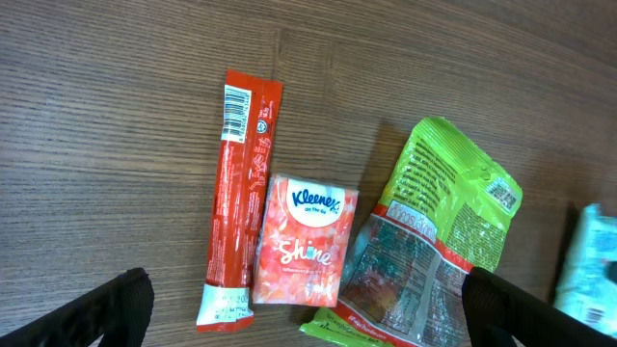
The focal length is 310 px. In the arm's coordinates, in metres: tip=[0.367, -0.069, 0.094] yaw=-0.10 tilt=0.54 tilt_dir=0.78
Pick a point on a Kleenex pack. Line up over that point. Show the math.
Kleenex pack: pixel (308, 241)
Going straight down, the gripper lands at: (250, 223)
Error right in the picture ≈ 0.030 m
Error up in the picture ≈ -0.009 m
Picture right, in the arm's axes = (cos(yaw), sin(yaw)) = (cos(-0.10), sin(-0.10)) = (0.995, -0.100)
Picture up, in the arm's axes = (-sin(yaw), cos(yaw)) = (0.100, 0.995)
Move = error right × picture right + error up × picture up = 0.030 × (0.995, -0.100) + (-0.009) × (0.100, 0.995) = (0.029, -0.012) m
New position = tip + move = (0.367, -0.069) + (0.029, -0.012) = (0.396, -0.081) m
Length of the move = √(0.029² + (-0.012)²) = 0.031 m
Lined up before the move (within 0.02 m)? 0.031 ≥ 0.02, so no
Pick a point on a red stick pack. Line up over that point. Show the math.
Red stick pack: pixel (241, 193)
Going straight down, the gripper lands at: (250, 223)
Error right in the picture ≈ -0.005 m
Error up in the picture ≈ 0.018 m
Picture right, in the arm's axes = (cos(yaw), sin(yaw)) = (cos(-0.10), sin(-0.10)) = (0.995, -0.100)
Picture up, in the arm's axes = (-sin(yaw), cos(yaw)) = (0.100, 0.995)
Move = error right × picture right + error up × picture up = -0.005 × (0.995, -0.100) + 0.018 × (0.100, 0.995) = (-0.003, 0.018) m
New position = tip + move = (0.367, -0.069) + (-0.003, 0.018) = (0.364, -0.051) m
Length of the move = √((-0.003)² + 0.018²) = 0.018 m
Lined up before the move (within 0.02 m)? 0.018 < 0.02, so yes
